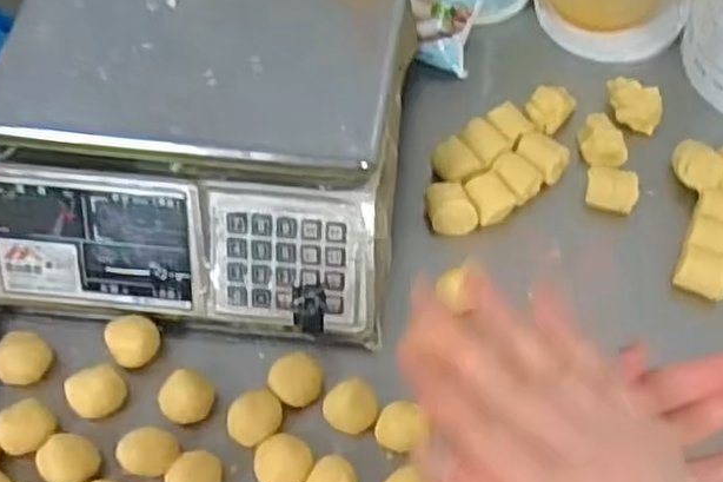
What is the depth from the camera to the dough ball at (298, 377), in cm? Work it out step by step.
Edge pixels: (296, 352), (296, 410)
True size across the line of sight ≈ 4.7 cm
Size in the image = 410 - 352 = 58 px
Focal length ≈ 790 px
Depth = focal length * true size / size in the image = 790 * 4.7 / 58 = 64.0 cm
